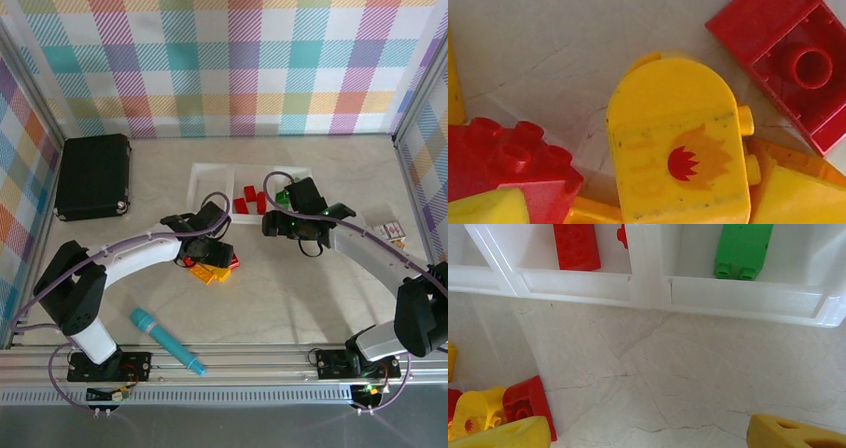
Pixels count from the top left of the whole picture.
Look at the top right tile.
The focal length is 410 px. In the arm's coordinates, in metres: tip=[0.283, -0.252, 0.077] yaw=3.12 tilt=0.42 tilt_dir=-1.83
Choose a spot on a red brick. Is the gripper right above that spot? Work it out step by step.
Red brick: at (495, 163)
Spot straight below the gripper: (679, 172)
Offset right in the image ≈ -0.050 m
Offset up in the image ≈ 0.005 m
Image right, in the arm's axes = (cos(yaw), sin(yaw)) = (cos(3.12), sin(3.12)) = (-1.000, 0.022)
Image up, in the arm's axes = (-sin(yaw), cos(yaw)) = (-0.022, -1.000)
Move = offset right * image right + offset up * image up = -0.050 * (-1.000, 0.022) + 0.005 * (-0.022, -1.000) = (0.050, -0.006) m
Target = tip + move = (0.283, -0.252) + (0.050, -0.006) = (0.333, -0.258) m
Distance to move = sqrt(0.050^2 + (-0.006)^2) = 0.050 m
Lined up (within 0.02 m)? 0.050 >= 0.02, so no
